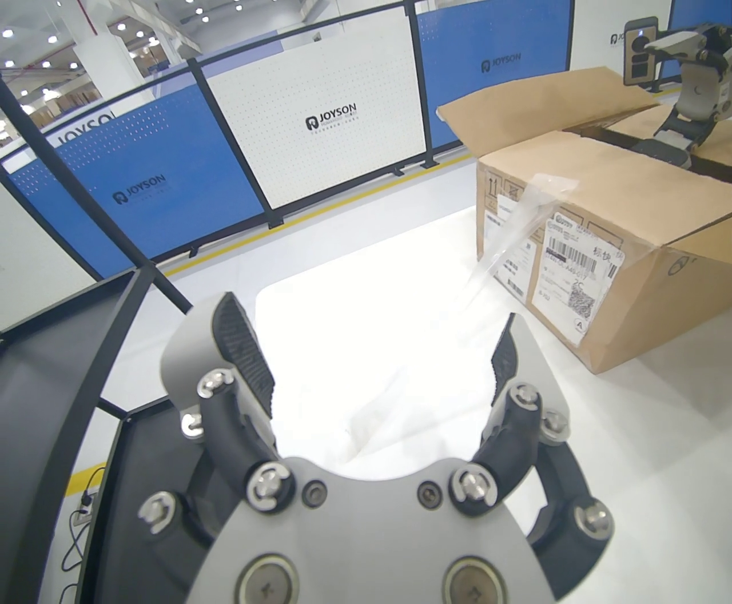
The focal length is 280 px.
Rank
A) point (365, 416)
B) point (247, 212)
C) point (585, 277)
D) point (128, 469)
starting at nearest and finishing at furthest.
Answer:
point (585, 277), point (365, 416), point (128, 469), point (247, 212)

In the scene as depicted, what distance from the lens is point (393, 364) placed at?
35.0 centimetres

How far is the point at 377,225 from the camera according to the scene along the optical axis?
1.961 m

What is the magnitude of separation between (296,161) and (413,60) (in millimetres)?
1148

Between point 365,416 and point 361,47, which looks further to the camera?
point 361,47

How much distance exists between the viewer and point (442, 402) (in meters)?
0.301

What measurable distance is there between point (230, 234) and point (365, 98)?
1524 mm

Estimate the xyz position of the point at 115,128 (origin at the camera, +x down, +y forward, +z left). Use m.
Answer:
(-1.122, 1.635, 1.681)

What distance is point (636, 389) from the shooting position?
0.254 m

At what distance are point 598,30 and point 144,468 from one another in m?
4.146

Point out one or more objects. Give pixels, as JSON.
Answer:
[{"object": "black metal rack", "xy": [40, 354]}]

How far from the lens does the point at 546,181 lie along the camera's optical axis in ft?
0.827

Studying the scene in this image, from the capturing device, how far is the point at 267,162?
2061 millimetres

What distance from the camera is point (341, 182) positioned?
2338mm

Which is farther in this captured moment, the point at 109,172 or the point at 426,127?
the point at 426,127

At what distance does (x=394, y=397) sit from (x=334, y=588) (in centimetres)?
28.4

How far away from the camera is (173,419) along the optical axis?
2.183 feet

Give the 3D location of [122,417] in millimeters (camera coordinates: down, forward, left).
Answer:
(308, 686, 670)
